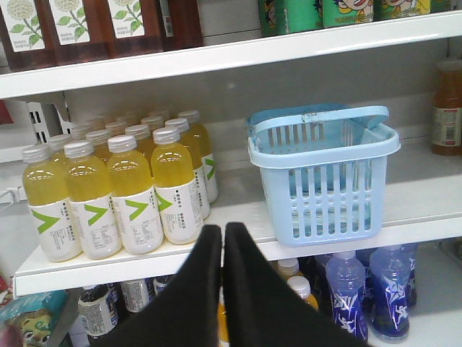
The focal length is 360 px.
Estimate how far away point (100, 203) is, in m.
0.538
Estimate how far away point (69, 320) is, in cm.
84.4
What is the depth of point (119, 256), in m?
0.566
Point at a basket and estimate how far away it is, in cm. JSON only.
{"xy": [321, 160], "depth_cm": 45.0}
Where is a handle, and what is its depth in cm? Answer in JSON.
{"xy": [358, 116], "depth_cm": 45.2}
